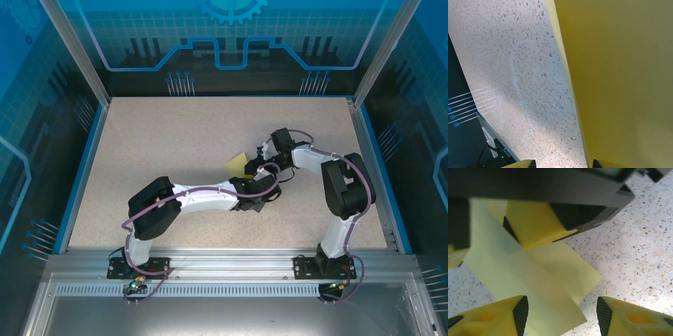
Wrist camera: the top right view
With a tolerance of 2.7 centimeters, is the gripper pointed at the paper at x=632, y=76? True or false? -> false
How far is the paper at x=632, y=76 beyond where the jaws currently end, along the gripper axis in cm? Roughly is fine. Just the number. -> 3
